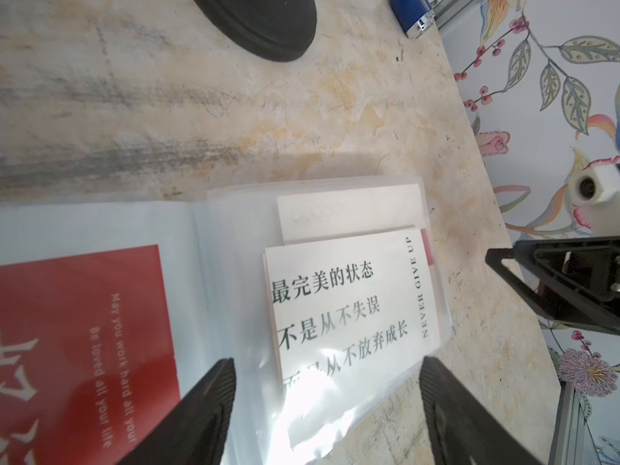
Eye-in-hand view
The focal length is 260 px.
Distance from the spot at pixel (x=146, y=331) to the spot at pixel (x=69, y=183), in cm?
about 7.3cm
Which is closest to the camera between the spot at pixel (x=242, y=29) and the spot at pixel (x=602, y=159)?
the spot at pixel (x=242, y=29)
Compare the spot at pixel (x=480, y=388) with the spot at pixel (x=112, y=121): which one is closer to the camera?
the spot at pixel (x=112, y=121)
More than 7.3cm between the camera and the spot at pixel (x=243, y=393)?
yes
Q: distance between the spot at pixel (x=112, y=121) and the spot at pixel (x=480, y=388), in cm?
about 40.1cm
Distance, the spot at pixel (x=602, y=159) to the spot at pixel (x=242, y=29), in cm?
about 55.2cm
How much distance separates the camera from the spot at pixel (x=69, y=183), in cm?
about 12.7cm
